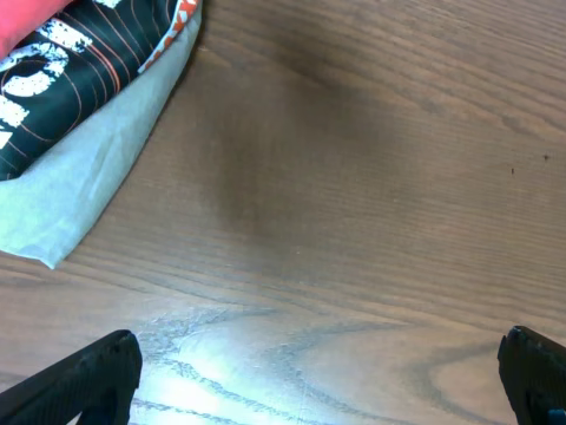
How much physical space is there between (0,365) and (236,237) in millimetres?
175

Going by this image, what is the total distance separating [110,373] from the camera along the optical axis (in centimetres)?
8.6

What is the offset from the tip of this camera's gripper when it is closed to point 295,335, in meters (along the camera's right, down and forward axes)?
(0.001, 0.060, 0.198)

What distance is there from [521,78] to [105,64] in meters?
0.34

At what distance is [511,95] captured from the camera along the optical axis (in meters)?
0.33

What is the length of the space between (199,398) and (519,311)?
0.27 metres

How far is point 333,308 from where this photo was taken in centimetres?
29.8

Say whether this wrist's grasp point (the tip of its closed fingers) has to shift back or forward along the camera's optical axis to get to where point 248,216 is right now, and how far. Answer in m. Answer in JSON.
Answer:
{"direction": "forward", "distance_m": 0.205}

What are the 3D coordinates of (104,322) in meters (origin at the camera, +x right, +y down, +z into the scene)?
(-0.125, 0.078, 0.282)

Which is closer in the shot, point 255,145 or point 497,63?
point 255,145

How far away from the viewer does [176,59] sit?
27.7cm

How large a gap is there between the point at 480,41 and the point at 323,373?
12.65 inches

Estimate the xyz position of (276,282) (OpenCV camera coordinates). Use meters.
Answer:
(-0.004, 0.054, 0.296)

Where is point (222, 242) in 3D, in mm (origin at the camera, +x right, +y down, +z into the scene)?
(-45, 23, 295)

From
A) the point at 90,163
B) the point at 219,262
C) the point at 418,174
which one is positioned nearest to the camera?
the point at 90,163

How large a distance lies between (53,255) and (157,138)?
0.348ft

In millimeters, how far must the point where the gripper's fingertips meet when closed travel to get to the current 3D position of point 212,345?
211

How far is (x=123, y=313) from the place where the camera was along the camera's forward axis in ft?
0.93

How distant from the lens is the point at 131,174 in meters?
0.29

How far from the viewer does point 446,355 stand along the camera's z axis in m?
0.30

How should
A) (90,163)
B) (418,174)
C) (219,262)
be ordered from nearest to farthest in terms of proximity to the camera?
(90,163), (219,262), (418,174)

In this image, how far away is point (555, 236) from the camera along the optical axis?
0.32 metres

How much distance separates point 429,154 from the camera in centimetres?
31.8

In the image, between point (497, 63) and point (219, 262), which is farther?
point (497, 63)

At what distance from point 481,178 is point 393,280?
121mm

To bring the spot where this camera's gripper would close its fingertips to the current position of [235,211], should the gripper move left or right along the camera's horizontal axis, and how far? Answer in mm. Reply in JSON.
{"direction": "left", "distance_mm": 44}
